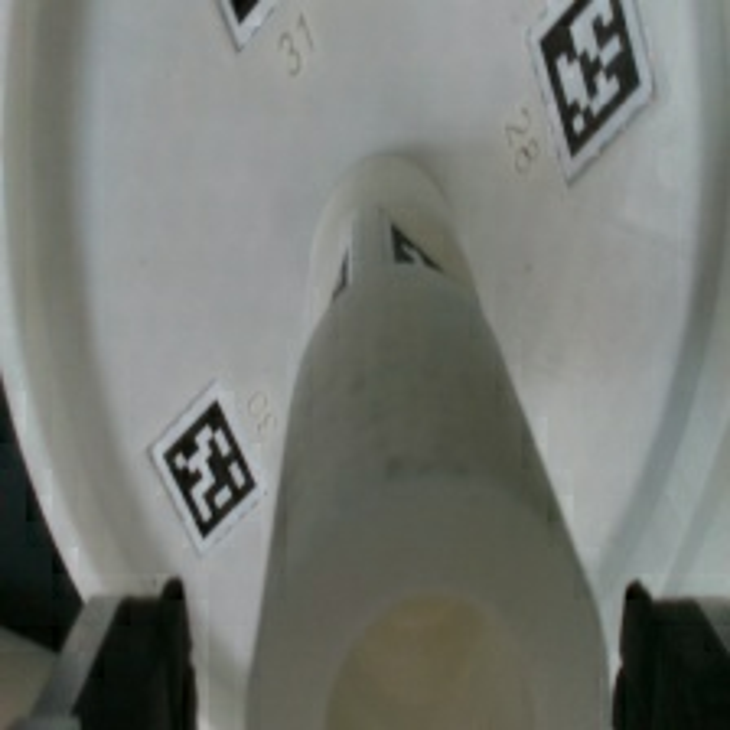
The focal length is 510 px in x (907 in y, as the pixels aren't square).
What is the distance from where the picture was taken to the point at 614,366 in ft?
0.496

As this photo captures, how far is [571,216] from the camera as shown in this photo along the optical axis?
5.56 inches

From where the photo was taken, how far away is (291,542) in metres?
0.059

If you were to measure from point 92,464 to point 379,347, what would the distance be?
0.115 meters

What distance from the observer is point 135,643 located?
0.073 m

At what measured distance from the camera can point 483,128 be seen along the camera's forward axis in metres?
0.135

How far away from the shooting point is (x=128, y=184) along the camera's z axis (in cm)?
13.6

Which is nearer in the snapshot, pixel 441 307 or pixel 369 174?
pixel 441 307

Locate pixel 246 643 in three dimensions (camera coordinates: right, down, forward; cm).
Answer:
(-4.1, 5.3, 17.0)

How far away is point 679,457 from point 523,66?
0.265 feet

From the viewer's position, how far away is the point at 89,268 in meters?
0.140

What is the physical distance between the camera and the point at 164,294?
14.3 cm

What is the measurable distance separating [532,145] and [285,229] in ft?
0.221

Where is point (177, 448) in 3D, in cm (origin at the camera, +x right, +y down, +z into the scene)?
(-5.7, 1.5, 15.3)

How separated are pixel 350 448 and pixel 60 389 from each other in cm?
11.7

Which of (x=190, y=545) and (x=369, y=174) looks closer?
(x=369, y=174)

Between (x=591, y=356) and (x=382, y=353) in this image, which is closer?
(x=382, y=353)

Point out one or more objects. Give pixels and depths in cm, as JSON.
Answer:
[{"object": "disc", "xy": [131, 229], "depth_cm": 13.8}, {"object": "leg", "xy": [408, 425], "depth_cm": 6.0}]
